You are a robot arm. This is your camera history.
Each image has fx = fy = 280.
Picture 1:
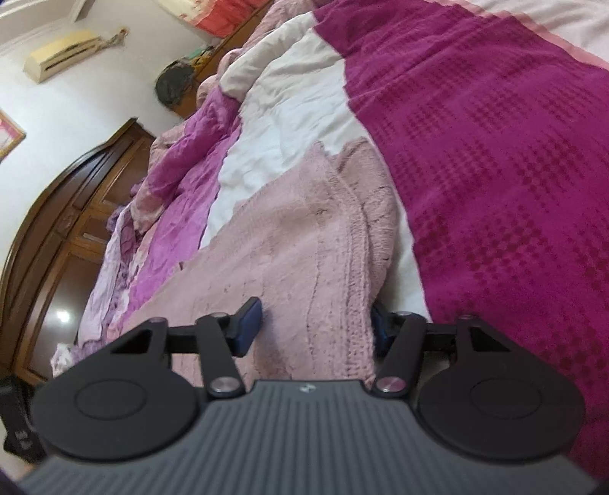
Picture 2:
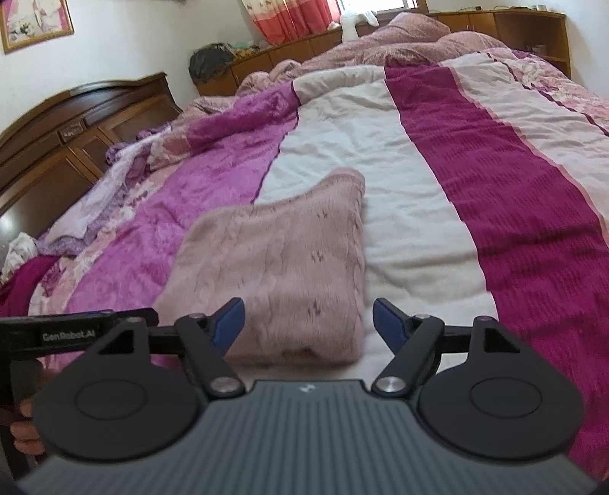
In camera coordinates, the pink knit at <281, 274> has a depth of 218 millimetres.
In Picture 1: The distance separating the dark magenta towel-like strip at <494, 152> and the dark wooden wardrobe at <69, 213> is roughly 1780 millimetres.
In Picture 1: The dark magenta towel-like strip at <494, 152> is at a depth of 123 millimetres.
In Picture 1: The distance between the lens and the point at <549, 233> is 84 millimetres.
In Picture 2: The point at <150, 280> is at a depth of 381 millimetres.
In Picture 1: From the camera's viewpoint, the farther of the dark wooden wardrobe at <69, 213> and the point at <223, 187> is the dark wooden wardrobe at <69, 213>.
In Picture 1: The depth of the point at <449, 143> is 151 millimetres.
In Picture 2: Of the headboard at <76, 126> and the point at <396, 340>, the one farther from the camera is the headboard at <76, 126>.
